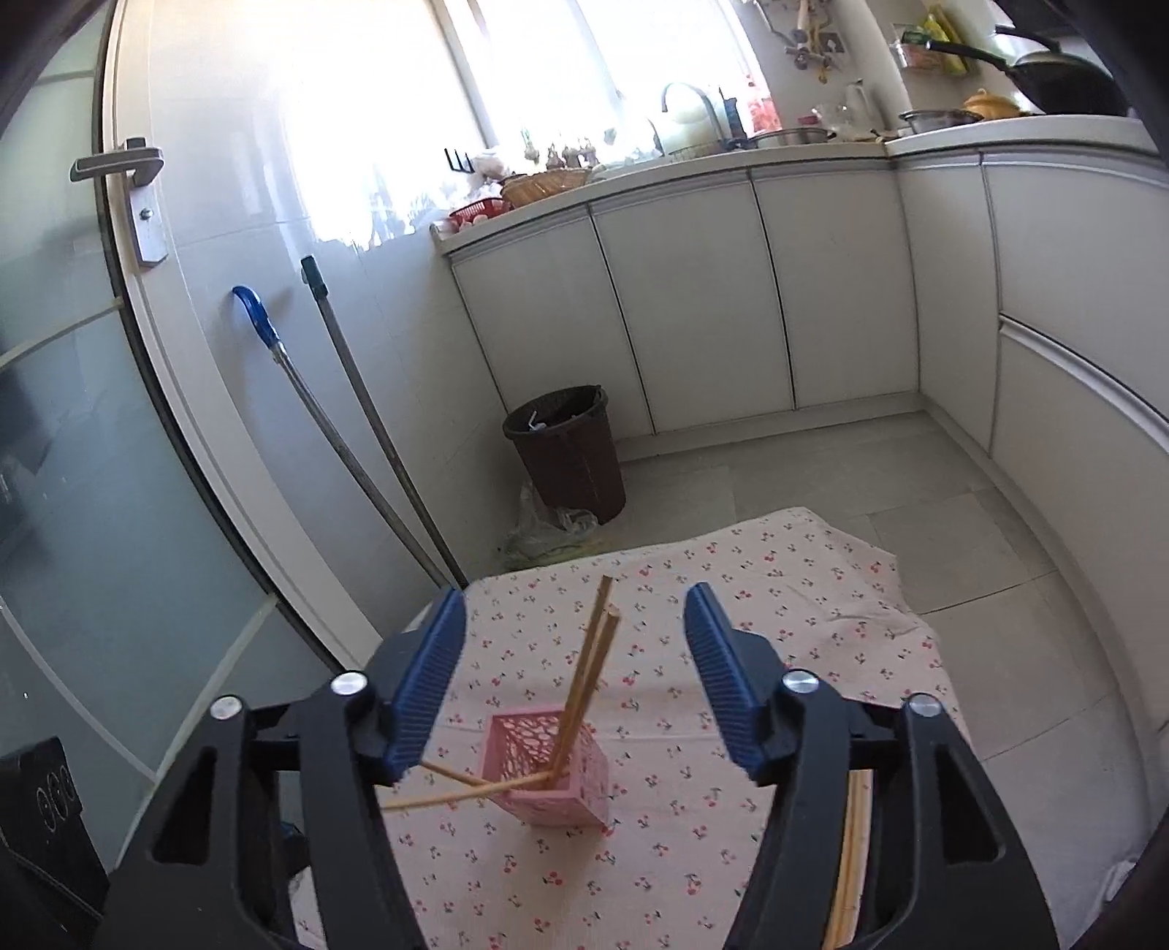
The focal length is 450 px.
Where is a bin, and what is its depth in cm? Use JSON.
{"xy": [562, 437], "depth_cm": 97.7}
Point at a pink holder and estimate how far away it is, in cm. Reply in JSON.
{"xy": [521, 736], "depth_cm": 32.9}
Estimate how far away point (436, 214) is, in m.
1.04
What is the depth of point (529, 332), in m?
1.15
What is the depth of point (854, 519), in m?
0.83
